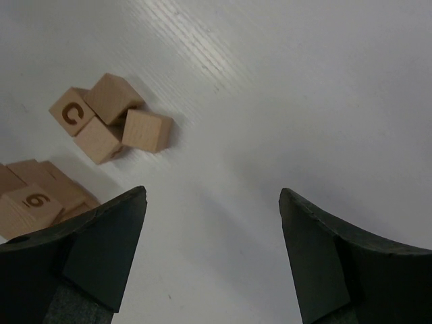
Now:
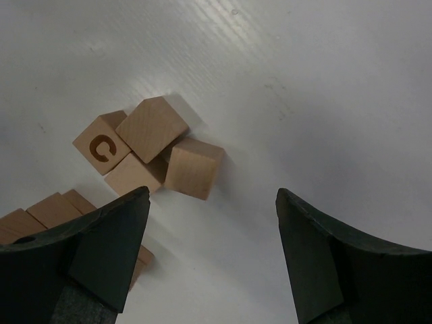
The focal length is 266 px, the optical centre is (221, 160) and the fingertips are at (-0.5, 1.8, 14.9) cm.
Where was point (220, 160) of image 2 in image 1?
[169, 125]
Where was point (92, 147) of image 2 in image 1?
[64, 113]
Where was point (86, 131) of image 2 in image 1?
[59, 99]
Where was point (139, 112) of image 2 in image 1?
[102, 83]
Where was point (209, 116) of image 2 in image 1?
[161, 92]
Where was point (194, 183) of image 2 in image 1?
[145, 139]
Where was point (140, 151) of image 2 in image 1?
[103, 115]
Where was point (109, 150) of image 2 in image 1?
[78, 114]
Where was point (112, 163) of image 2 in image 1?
[80, 125]
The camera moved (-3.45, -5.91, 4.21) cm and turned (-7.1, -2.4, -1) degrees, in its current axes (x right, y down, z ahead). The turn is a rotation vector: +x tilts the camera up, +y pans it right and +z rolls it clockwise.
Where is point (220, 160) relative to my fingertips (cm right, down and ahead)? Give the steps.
In image 1: (169, 125)
Lens distortion: small
Without the rotation = (169, 125) rotated by (7.1, 2.4, 1) degrees = (180, 90)
Parallax in y = 90 - 160 = -70 px
Pixels from centre = 90 - 160 = -70 px
Depth = (focal length * move down - pixels from centre * move ahead) / parallax = (266 * (-5.91) - (-70) * 4.21) / (-70) = (-1572.06 - (-294.7)) / (-70) = -1277.36 / (-70) = 18.2 cm
Right of the camera = (x - centre x) * depth / focal length = (220 - 221) * 18.2 / 266 = -0.1 cm
Down from the camera = (y - centre y) * depth / focal length = (160 - 160) * 18.2 / 266 = 0.0 cm
Offset = (right, down, depth) - fingertips = (-0.1, 0.0, 18.2) - (-0.5, 1.8, 14.9) = (0.4, -1.8, 3.3) cm
Between the fingers? no
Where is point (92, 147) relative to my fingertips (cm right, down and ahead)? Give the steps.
In image 1: (64, 113)
Lens distortion: small
Without the rotation = (64, 113) rotated by (7.1, 2.4, 1) degrees = (75, 77)
Parallax in y = 77 - 147 = -70 px
Pixels from centre = 77 - 160 = -83 px
Depth = (focal length * move down - pixels from centre * move ahead) / parallax = (266 * (-5.91) - (-83) * 4.21) / (-70) = (-1572.06 - (-349.43)) / (-70) = -1222.63 / (-70) = 17.5 cm
Right of the camera = (x - centre x) * depth / focal length = (92 - 221) * 17.5 / 266 = -8.5 cm
Down from the camera = (y - centre y) * depth / focal length = (147 - 160) * 17.5 / 266 = -0.9 cm
Offset = (right, down, depth) - fingertips = (-8.5, -0.9, 17.5) - (-0.5, 1.8, 14.9) = (-8.0, -2.7, 2.6) cm
Between the fingers? no
